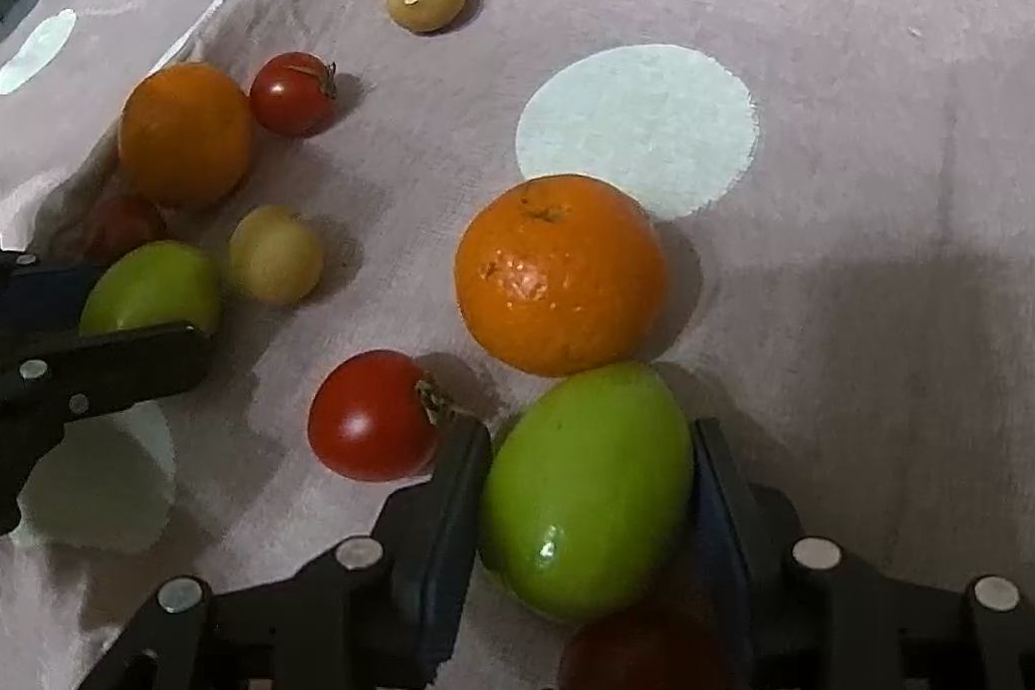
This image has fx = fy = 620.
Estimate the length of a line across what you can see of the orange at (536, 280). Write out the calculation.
Real size ≈ 4.2 cm
Opposite edges: (457, 300), (660, 249)
Size in the image = √((660 - 457)² + (300 - 249)²) = 209 px
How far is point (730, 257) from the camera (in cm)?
14.8
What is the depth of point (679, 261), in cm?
15.0
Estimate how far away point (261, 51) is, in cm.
18.7
